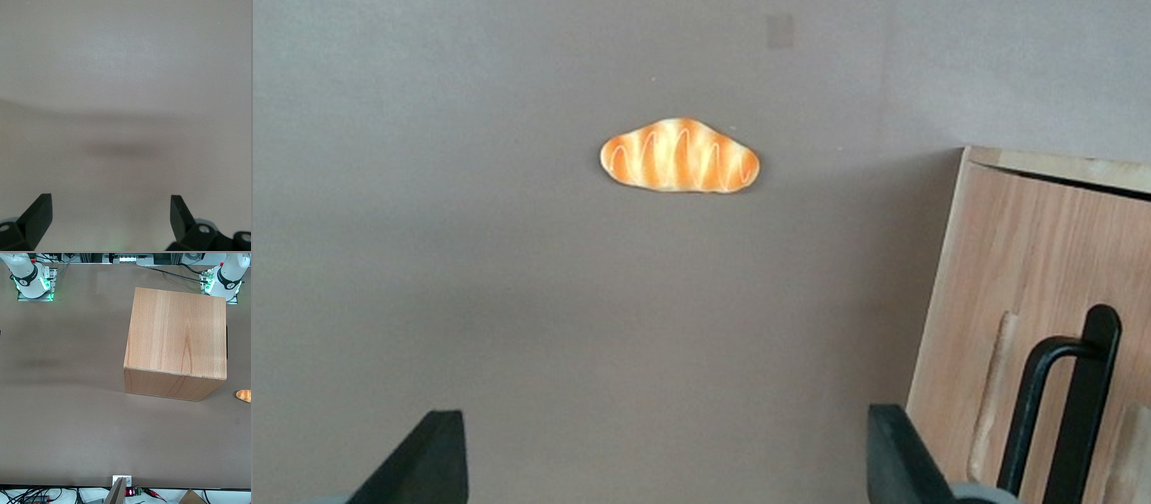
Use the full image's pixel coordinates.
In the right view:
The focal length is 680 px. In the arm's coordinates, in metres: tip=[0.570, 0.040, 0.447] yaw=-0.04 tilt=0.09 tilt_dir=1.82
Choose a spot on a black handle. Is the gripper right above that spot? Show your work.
Black handle: at (1082, 421)
Going straight down, the gripper lands at: (709, 190)
Offset right in the image ~ 0.198 m
Offset up in the image ~ -0.093 m
Image right, in the arm's axes = (cos(yaw), sin(yaw)) = (cos(-0.04), sin(-0.04)) = (0.999, -0.040)
Image up, in the arm's axes = (-sin(yaw), cos(yaw)) = (0.040, 0.999)
Move = offset right * image right + offset up * image up = 0.198 * (0.999, -0.040) + (-0.093) * (0.040, 0.999) = (0.194, -0.101) m
Target = tip + move = (0.570, 0.040) + (0.194, -0.101) = (0.764, -0.061) m
Distance to move = sqrt(0.194**2 + (-0.101)**2) = 0.219 m
Lined up (within 0.02 m)? 0.219 >= 0.02, so no
